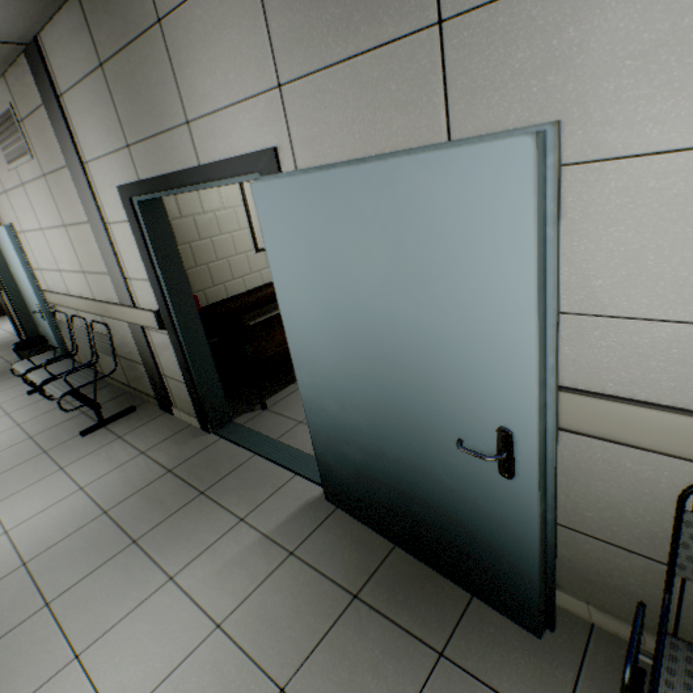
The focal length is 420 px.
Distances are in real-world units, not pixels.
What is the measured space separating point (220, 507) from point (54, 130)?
335cm

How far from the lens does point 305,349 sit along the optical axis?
2.30m

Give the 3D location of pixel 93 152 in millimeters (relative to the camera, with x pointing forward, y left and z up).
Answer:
(3301, 1953, 1515)

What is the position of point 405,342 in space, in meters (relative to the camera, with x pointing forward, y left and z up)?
(1.72, -0.25, 0.02)

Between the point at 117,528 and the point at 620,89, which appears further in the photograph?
the point at 117,528

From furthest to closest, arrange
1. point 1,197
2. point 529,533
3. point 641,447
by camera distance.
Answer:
point 1,197 → point 529,533 → point 641,447

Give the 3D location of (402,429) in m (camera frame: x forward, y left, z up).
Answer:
(1.96, -0.27, -0.38)

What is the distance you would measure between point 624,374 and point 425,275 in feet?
2.47

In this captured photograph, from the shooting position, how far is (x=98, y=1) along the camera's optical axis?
97.5 inches

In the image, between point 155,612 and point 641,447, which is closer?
point 641,447

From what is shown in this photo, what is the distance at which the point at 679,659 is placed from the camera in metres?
1.30

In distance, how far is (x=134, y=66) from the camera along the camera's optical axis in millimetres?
2500

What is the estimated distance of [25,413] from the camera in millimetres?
5121

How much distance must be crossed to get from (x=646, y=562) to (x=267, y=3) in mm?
2718

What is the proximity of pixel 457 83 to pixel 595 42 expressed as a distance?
41 cm

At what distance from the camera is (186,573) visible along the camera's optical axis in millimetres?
2571

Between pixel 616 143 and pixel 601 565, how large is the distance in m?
1.64

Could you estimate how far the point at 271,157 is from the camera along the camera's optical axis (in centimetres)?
201

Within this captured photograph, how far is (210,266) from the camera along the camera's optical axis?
177 inches

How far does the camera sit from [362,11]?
1461 mm

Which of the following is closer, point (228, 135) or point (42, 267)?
point (228, 135)

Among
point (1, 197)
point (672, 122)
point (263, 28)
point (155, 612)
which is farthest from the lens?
point (1, 197)

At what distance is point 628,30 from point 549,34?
0.20m
